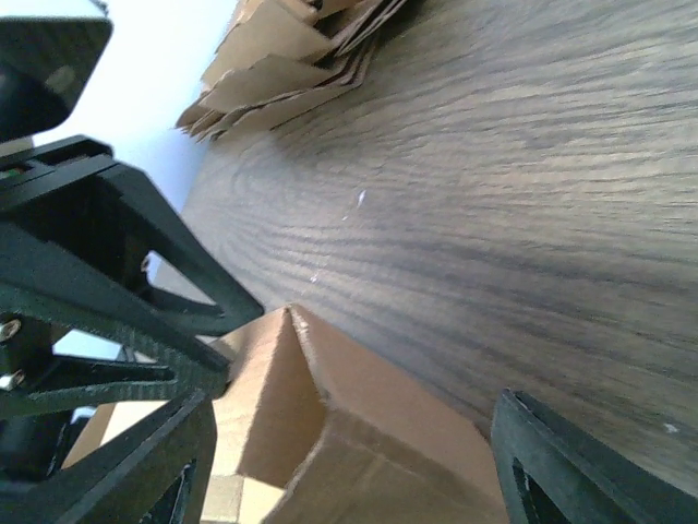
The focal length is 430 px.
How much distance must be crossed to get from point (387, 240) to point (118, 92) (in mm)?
634

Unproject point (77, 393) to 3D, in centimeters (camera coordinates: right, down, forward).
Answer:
(-8.6, 4.2, 13.5)

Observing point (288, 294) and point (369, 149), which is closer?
point (369, 149)

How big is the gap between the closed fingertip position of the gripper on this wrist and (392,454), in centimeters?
1.3

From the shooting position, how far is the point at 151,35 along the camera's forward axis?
27.12 inches

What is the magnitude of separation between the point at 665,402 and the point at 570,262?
5.4cm

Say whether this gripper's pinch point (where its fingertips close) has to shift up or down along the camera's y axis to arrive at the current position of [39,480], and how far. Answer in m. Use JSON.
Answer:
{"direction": "down", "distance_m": 0.168}

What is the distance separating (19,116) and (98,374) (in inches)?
3.20

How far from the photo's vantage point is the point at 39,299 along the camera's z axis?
0.112 m

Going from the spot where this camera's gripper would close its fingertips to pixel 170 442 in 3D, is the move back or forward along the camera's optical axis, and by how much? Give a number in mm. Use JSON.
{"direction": "back", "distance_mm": 20}

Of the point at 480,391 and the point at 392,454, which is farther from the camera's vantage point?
the point at 480,391

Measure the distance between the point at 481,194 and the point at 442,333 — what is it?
0.068 m

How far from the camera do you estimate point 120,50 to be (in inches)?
26.33

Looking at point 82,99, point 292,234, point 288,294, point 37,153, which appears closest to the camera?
point 37,153

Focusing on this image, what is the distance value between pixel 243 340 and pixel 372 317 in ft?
0.335

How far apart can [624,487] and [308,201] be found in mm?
305

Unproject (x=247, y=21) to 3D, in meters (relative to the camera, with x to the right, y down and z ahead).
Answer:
(-0.076, -0.184, 0.323)

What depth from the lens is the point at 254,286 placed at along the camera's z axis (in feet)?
1.217

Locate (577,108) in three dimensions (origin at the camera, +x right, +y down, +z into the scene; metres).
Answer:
(0.096, -0.063, 0.175)

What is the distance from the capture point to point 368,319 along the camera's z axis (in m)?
0.236

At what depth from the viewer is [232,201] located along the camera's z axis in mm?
502

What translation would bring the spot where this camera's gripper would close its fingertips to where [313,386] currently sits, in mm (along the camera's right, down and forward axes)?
(-11, 1, 26)

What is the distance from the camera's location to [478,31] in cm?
24.3

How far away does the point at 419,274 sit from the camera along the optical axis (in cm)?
21.6

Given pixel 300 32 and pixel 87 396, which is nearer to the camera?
pixel 87 396

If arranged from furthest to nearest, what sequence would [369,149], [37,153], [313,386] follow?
[369,149], [37,153], [313,386]

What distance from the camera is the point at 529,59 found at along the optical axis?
20.4cm
